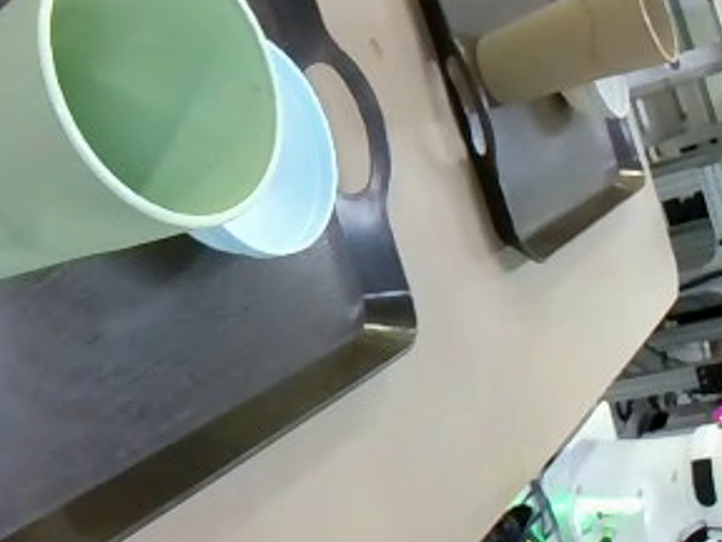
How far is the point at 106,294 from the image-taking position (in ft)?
1.323

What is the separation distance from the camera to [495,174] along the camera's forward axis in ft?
2.391

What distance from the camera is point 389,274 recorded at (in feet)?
1.868

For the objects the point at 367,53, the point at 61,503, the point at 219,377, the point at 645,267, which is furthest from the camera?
the point at 645,267

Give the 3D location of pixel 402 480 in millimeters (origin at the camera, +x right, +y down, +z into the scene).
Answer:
(25, 134, 568)

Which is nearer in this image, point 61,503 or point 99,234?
point 99,234

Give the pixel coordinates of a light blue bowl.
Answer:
(287, 181)

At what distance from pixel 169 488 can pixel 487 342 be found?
0.362 meters

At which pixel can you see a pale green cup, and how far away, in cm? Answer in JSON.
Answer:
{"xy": [41, 141], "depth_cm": 21.2}

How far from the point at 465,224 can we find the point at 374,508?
26.0 cm

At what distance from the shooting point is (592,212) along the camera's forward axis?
2.955 feet

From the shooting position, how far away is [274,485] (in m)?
0.473

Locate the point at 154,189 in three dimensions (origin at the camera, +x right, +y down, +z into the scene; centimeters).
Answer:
(-6.8, -2.7, 29.0)

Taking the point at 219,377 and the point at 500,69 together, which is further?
the point at 500,69

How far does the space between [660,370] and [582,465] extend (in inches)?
75.69

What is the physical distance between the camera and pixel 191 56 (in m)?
0.281

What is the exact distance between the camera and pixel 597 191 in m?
0.968

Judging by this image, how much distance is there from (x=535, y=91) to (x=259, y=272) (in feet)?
1.265

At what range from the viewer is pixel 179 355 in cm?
43.1
